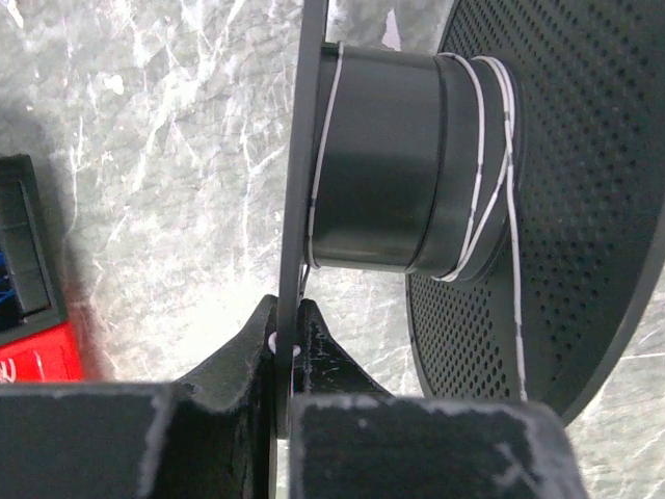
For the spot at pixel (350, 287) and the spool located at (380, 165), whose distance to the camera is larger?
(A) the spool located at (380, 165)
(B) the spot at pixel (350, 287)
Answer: B
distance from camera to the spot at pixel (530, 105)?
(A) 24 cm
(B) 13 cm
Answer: B
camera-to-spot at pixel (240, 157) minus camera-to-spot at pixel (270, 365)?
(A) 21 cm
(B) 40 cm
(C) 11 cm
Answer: A
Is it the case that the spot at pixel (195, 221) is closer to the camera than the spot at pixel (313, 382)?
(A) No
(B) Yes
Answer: A
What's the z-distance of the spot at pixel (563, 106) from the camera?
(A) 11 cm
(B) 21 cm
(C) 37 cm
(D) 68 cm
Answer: A
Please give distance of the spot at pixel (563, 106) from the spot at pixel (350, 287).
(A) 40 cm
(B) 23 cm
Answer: B
